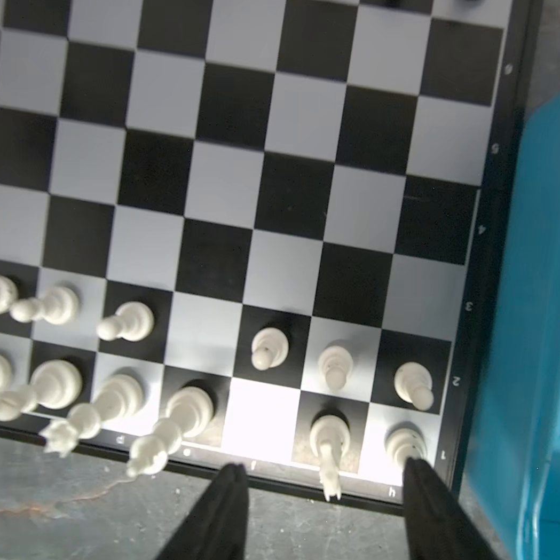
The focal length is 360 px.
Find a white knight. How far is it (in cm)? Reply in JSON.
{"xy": [329, 436], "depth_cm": 14.9}
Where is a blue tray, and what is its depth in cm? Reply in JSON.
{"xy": [545, 178], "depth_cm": 13.2}
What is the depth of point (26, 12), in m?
0.161
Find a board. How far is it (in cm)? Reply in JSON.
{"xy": [211, 148], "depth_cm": 15.9}
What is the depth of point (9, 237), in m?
0.165
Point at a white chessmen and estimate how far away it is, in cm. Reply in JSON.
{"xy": [126, 322], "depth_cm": 15.3}
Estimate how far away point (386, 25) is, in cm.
15.5
